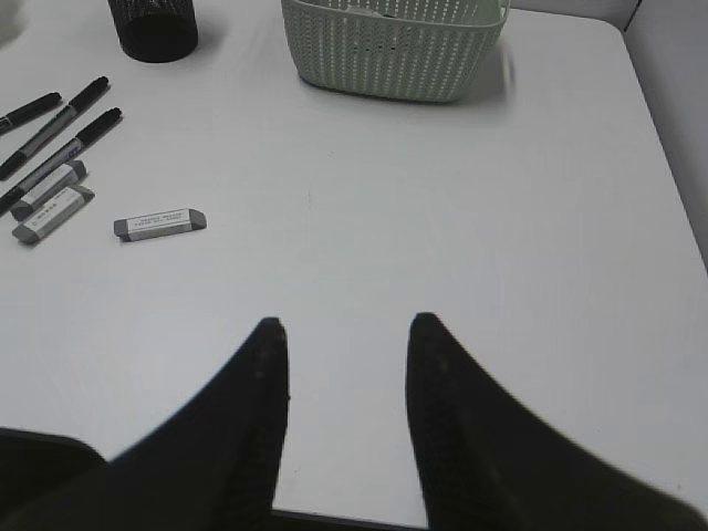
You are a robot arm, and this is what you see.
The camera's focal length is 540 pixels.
Given the basket located at [393, 43] and the spot at pixel [272, 341], return the one farther from the camera.
the basket located at [393, 43]
Compare the spot at pixel [633, 483] with the pen holder located at [154, 27]: which one is closer to the camera?
the spot at pixel [633, 483]
For this image, determine the depth of the spot at pixel [465, 232]. Give it in centimetres.
41.3 cm
is the camera less than 70 cm away from the spot at pixel [253, 39]
(Y/N)
Y
